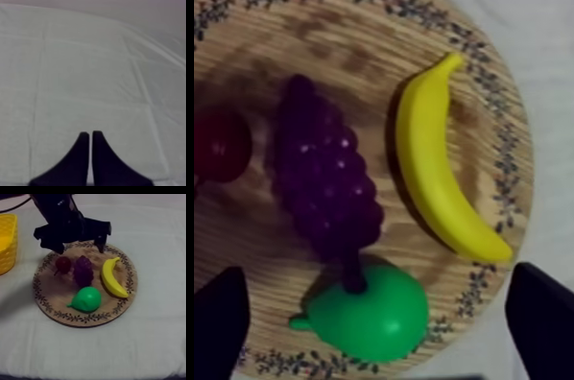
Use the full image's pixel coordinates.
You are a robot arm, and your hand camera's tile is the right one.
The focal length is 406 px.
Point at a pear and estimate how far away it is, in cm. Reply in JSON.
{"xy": [370, 310], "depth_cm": 24.0}
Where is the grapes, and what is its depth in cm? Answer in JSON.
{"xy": [321, 181], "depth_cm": 22.9}
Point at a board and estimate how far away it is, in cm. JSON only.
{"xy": [228, 238], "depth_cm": 27.7}
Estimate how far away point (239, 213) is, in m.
0.277
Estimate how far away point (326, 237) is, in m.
0.231
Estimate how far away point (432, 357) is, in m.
0.320
